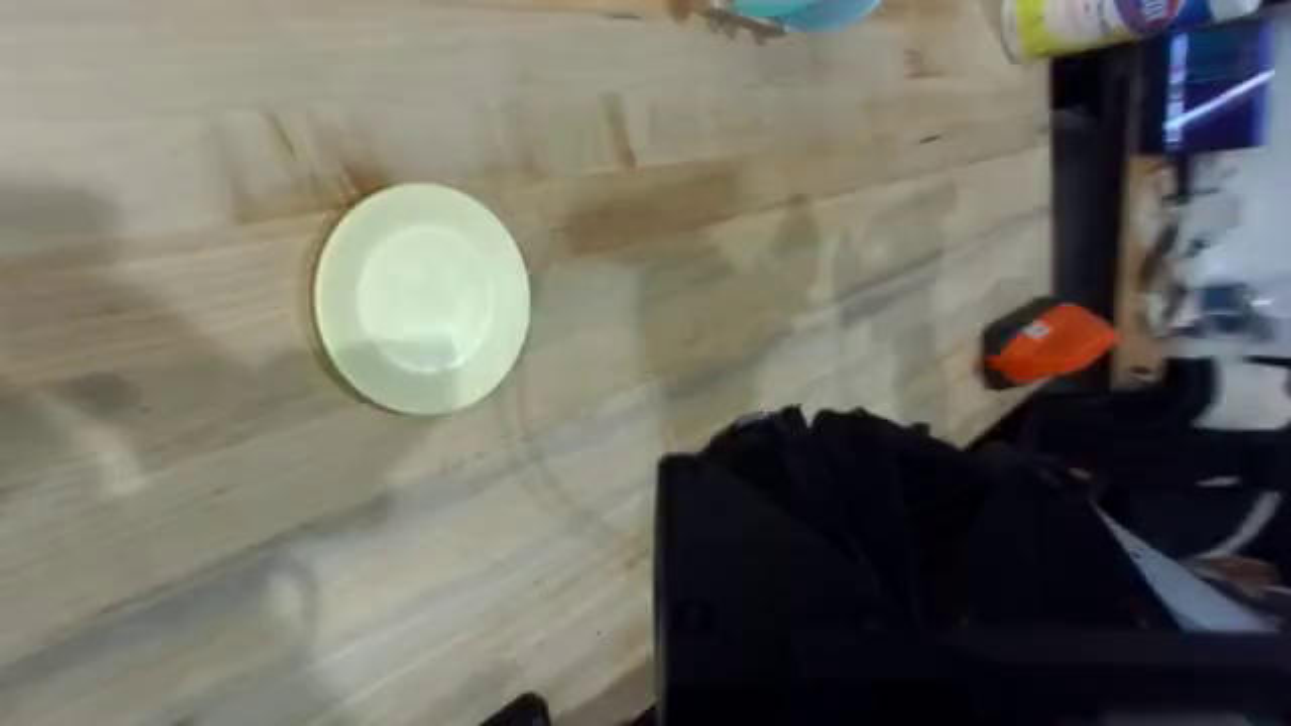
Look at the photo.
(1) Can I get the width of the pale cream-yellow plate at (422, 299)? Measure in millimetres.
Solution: About 114 millimetres.
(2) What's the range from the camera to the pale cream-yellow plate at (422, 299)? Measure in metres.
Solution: About 0.370 metres.
